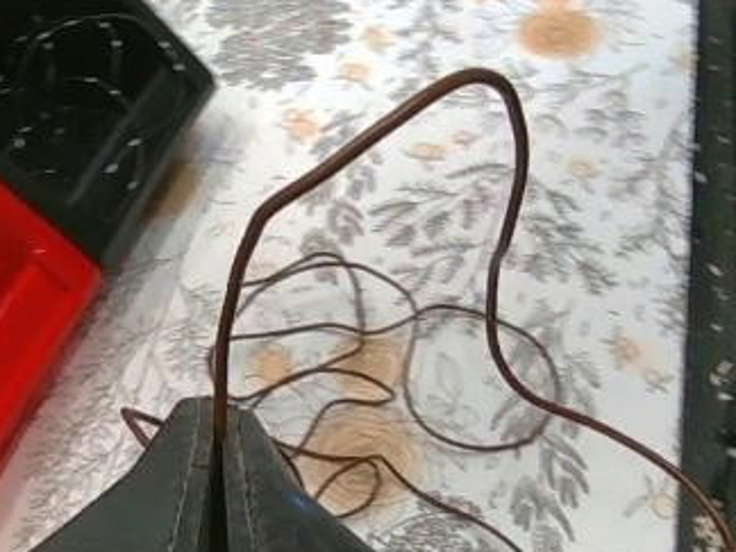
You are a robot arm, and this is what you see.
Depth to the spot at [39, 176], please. around 409 millimetres
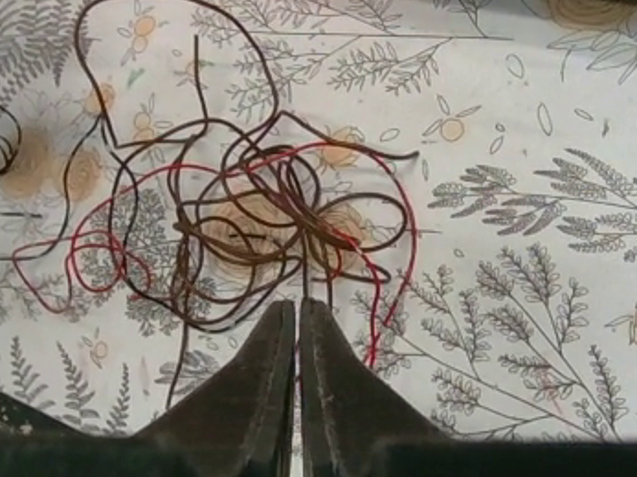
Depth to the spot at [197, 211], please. around 323 millimetres
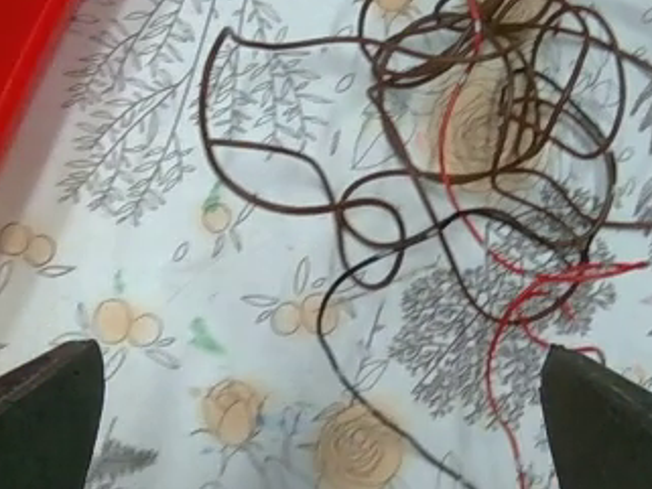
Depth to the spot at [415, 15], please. around 251 millimetres
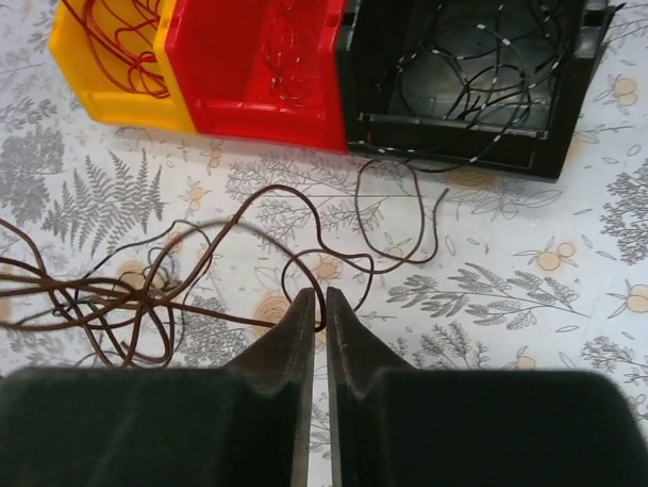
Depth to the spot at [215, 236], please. around 329 millimetres
